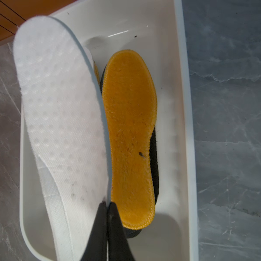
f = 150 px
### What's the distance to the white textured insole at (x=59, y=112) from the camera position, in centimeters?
10.9 cm

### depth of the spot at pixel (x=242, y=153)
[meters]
0.211 m

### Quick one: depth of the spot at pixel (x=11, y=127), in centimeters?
33.0 cm

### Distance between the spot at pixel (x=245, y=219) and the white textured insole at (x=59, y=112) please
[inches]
9.8 in

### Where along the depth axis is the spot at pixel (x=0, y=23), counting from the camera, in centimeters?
32.2 cm

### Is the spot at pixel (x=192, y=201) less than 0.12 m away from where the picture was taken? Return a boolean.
False

